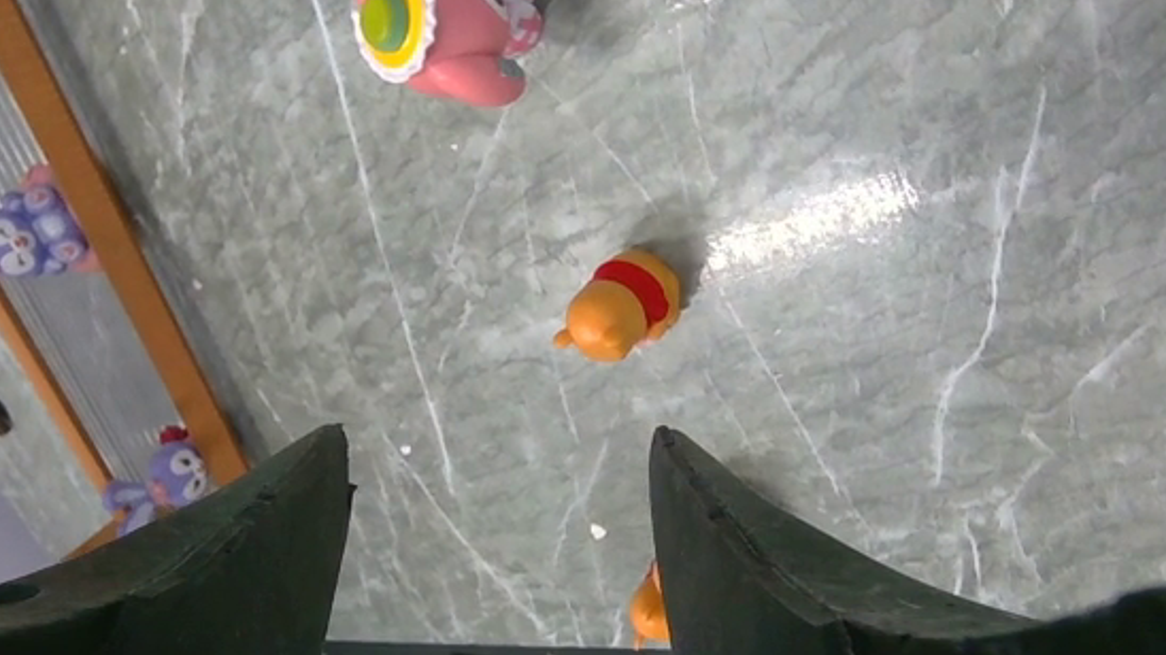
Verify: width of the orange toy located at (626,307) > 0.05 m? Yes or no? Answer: No.
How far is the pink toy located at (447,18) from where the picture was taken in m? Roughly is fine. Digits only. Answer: 0.22
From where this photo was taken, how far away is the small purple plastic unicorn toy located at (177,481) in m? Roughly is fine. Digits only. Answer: 0.46
